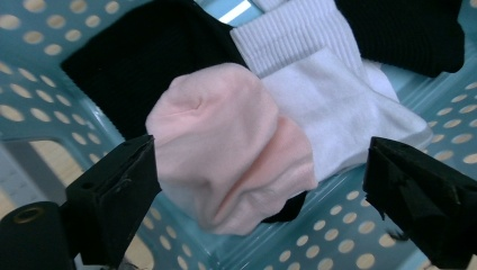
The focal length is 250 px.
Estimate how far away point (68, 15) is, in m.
0.138
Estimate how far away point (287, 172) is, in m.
0.146
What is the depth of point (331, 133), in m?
0.161
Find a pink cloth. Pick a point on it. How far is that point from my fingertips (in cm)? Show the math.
Where the fingertips would meet: at (259, 151), depth ≈ 11.4 cm
Pink cloth: at (242, 188), depth ≈ 14.0 cm
Ahead = object depth − fingertip depth = 14.0 − 11.4 = 2.6 cm
Right of the fingertips ≈ -0.7 cm
Down from the fingertips ≈ 2.3 cm
Total distance = √(ahead² + right² + down²) = √(2.6² + (-0.7)² + 2.3²) = 3.5 cm
